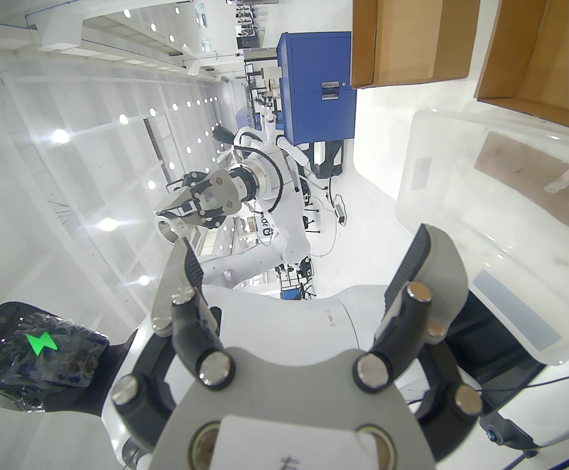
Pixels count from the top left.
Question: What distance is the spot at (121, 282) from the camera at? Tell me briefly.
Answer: Roughly 3.65 m.

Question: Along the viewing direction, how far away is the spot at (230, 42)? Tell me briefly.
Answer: About 5.23 m from the camera.

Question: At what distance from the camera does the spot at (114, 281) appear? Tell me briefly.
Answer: 3.54 m, roughly.

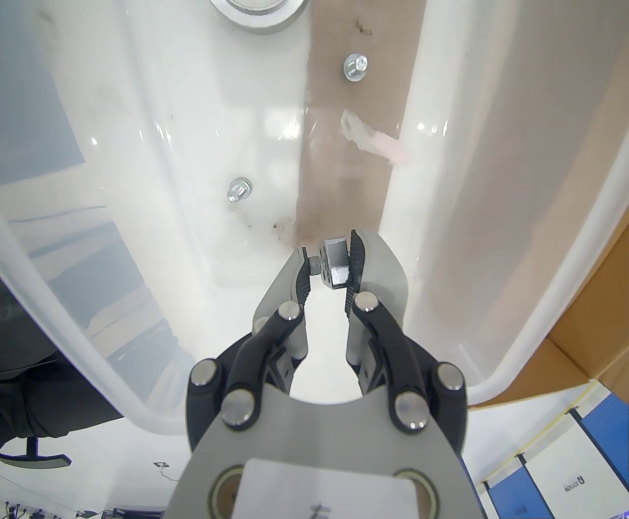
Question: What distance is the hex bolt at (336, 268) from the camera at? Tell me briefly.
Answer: Roughly 0.12 m.

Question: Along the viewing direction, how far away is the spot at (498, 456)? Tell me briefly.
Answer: About 3.16 m from the camera.

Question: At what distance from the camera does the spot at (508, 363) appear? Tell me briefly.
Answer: 0.12 m, roughly.

